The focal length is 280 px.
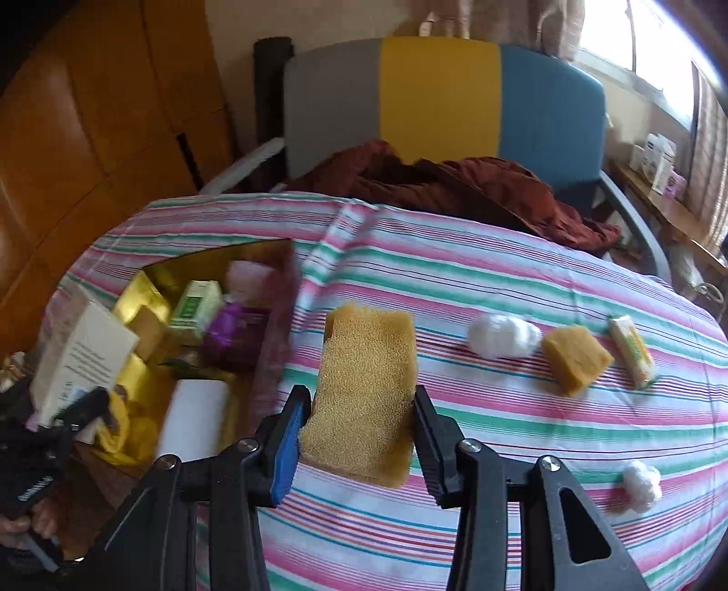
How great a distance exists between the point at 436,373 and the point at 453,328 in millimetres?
54

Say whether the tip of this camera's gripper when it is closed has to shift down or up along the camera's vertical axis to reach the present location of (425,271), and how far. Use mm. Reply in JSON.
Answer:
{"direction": "up", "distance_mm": 92}

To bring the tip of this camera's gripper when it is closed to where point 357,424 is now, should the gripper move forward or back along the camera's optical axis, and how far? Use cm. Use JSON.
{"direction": "back", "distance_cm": 3.0}

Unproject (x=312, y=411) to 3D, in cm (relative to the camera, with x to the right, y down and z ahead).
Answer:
(-1.7, 3.6, 10.2)

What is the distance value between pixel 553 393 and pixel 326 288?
27.7cm

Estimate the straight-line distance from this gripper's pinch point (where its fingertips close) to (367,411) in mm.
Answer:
28

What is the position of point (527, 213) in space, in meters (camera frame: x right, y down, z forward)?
(0.307, -0.188, 0.414)

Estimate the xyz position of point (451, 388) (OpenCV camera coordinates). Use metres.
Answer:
(0.083, 0.063, 0.234)

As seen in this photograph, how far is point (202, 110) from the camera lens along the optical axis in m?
0.892

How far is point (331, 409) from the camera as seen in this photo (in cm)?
10.1

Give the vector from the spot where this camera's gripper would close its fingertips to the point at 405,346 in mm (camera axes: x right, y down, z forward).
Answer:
(18, -25, -16)

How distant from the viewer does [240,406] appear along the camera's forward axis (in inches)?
9.22

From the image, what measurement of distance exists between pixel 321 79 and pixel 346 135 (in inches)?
9.32

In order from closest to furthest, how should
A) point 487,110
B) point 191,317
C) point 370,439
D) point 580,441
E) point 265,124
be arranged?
point 370,439, point 580,441, point 191,317, point 487,110, point 265,124

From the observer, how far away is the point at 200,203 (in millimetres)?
551

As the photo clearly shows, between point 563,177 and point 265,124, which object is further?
point 265,124

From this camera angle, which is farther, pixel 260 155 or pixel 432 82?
pixel 260 155

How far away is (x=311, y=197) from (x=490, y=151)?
0.603 meters

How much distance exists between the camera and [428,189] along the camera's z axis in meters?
0.463

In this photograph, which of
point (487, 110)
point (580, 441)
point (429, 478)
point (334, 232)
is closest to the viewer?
point (429, 478)

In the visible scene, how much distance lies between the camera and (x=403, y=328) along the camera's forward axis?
116 millimetres

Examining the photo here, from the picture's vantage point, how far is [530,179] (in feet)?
1.326

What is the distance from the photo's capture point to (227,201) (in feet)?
1.705

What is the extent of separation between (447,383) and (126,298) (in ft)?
1.422

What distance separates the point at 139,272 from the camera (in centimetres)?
32.9

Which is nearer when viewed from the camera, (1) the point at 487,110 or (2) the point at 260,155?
(1) the point at 487,110

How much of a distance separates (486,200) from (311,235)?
302 millimetres
